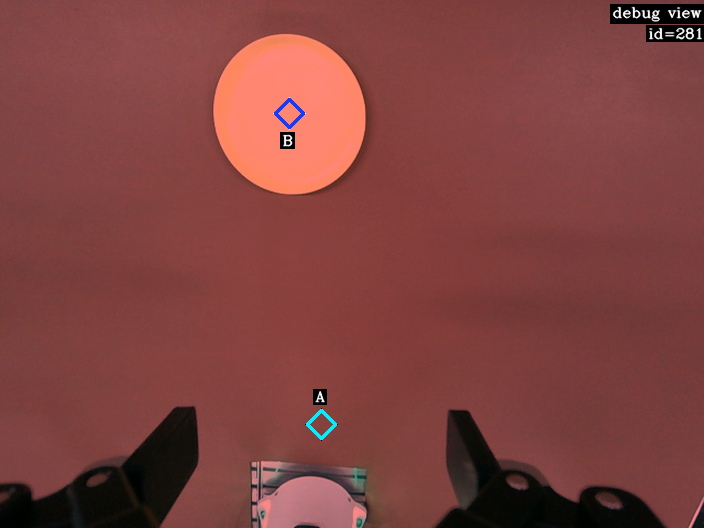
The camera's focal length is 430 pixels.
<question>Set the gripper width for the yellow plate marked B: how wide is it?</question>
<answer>about 18.5 centimetres</answer>
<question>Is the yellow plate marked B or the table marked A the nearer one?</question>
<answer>the yellow plate</answer>
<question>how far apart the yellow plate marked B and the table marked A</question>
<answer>about 46.9 centimetres</answer>
